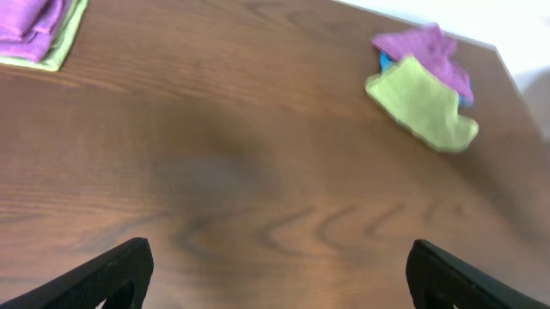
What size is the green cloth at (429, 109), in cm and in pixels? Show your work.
True size: about 25.0 cm
Edges: (385, 72), (469, 142)
Size in the image = sqrt((469 - 385)^2 + (142 - 72)^2) = 109 px
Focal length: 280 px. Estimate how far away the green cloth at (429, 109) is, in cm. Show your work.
Depth = focal length * true size / size in the image = 280 * 25.0 / 109 = 64.2 cm
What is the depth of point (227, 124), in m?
0.452
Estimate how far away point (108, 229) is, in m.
0.338
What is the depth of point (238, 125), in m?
0.459
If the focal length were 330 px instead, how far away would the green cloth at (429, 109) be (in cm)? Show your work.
Depth = focal length * true size / size in the image = 330 * 25.0 / 109 = 75.7 cm
